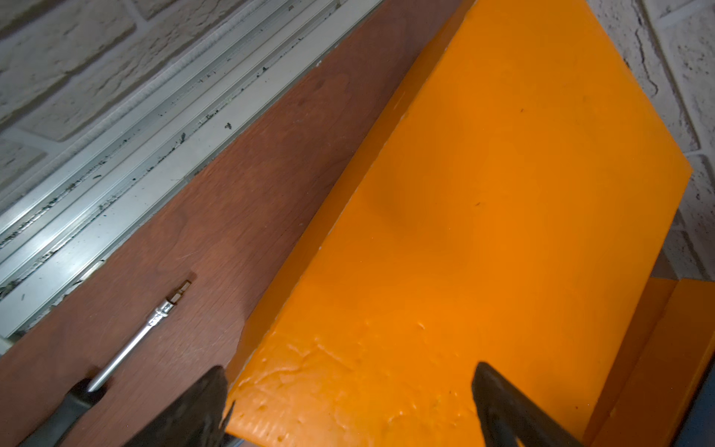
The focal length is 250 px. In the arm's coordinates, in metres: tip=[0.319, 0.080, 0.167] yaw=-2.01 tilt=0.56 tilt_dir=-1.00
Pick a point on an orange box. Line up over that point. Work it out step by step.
Orange box: at (480, 244)
Where the gripper would land: (330, 334)
Gap right in the image ~ 0.094 m
Gap up in the image ~ 0.041 m
Image right, in the arm's axes = (cos(yaw), sin(yaw)) = (cos(-2.01), sin(-2.01)) = (-0.425, -0.905)
Image up, in the arm's axes = (-sin(yaw), cos(yaw)) = (0.905, -0.425)
Move = gap right * image right + gap up * image up = 0.094 * (-0.425, -0.905) + 0.041 * (0.905, -0.425) = (-0.003, -0.102) m
Target = tip + move = (0.319, 0.080) + (-0.003, -0.102) = (0.316, -0.022) m
Distance to move = sqrt((-0.003)**2 + (-0.102)**2) = 0.102 m
Lined up to begin with (within 0.02 m)? 0.102 >= 0.02, so no
